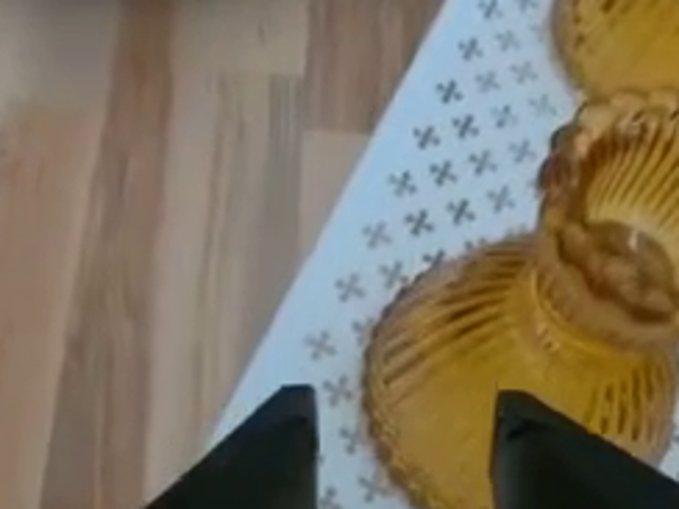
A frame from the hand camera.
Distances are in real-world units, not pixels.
Point <301, 129> and point <480, 251> are 221 millimetres apart.
Point <365, 310> and point <32, 45> are 267 millimetres apart.
Point <146, 260> and point <326, 9> are 153 millimetres apart.
Point <365, 310> lies at roughly 213 millimetres from the camera.
The estimated depth of point <32, 45> from the camera is 408 millimetres.
Of point <480, 251> and point <146, 260>, the one nearer the lens is point <480, 251>.
